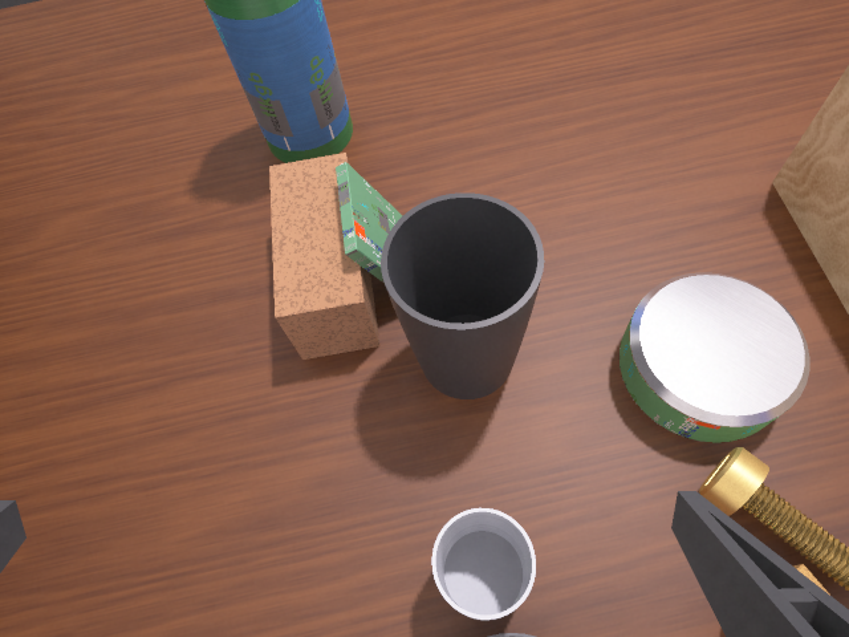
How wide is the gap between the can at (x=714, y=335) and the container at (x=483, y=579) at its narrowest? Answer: 96 mm
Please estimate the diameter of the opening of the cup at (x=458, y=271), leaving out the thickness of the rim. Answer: 63 mm
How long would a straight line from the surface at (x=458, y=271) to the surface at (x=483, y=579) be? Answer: 152 mm
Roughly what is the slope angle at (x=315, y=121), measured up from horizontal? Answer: 90°
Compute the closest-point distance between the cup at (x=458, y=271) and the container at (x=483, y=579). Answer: 62 mm
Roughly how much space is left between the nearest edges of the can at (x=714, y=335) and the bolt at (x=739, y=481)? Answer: 6 mm
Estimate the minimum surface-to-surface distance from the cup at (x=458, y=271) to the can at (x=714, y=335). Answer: 54 mm
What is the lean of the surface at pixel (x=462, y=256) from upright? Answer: 4°
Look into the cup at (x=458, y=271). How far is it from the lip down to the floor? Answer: 97 mm
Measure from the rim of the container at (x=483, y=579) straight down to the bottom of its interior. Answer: 51 mm
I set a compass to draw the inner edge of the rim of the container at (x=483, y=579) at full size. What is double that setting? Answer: 38 mm
